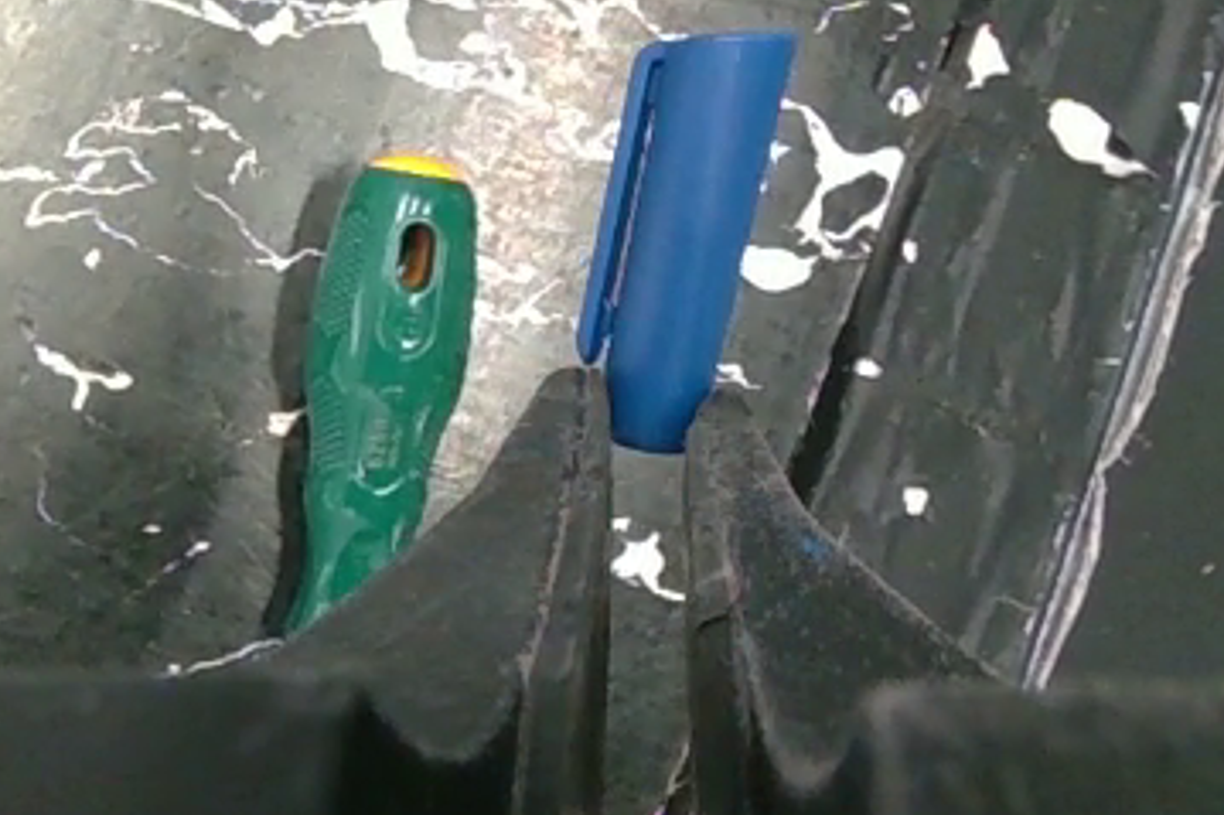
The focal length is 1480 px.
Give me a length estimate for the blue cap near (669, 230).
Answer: 1.6 inches
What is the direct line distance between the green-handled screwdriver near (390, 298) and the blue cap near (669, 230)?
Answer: 4.5 inches
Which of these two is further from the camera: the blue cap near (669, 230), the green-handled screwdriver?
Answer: the green-handled screwdriver
